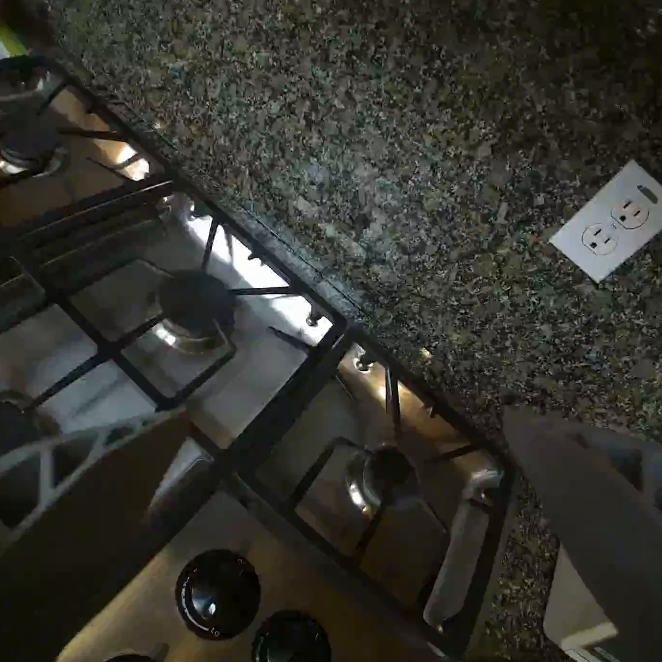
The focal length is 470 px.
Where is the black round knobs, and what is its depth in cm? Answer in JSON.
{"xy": [215, 594], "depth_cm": 33.9}
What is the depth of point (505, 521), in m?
0.49
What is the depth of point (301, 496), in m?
0.41
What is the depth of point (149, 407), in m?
0.41
